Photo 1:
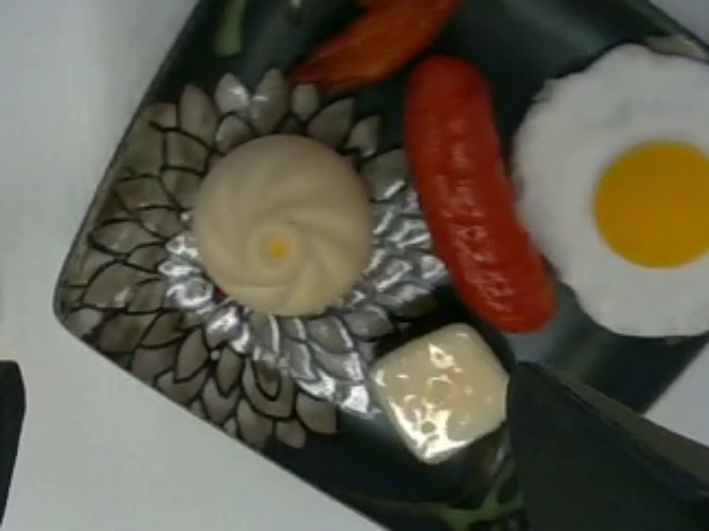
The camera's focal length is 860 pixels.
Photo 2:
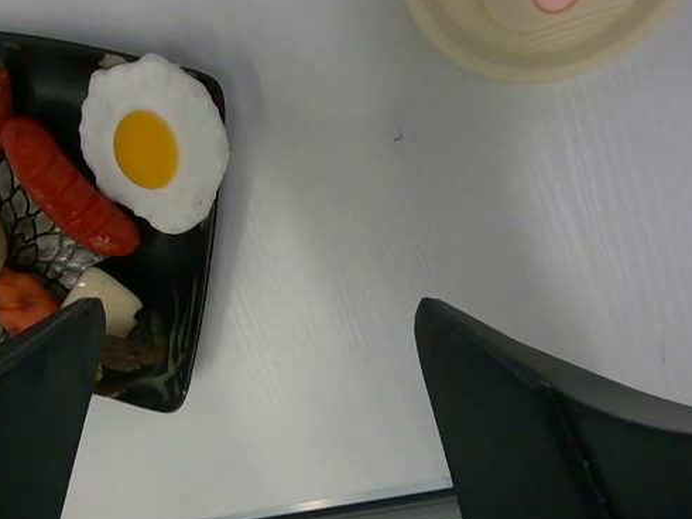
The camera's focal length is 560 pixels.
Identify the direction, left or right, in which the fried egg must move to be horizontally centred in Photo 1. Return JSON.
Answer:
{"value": "left"}
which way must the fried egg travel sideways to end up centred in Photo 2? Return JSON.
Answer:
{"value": "right"}
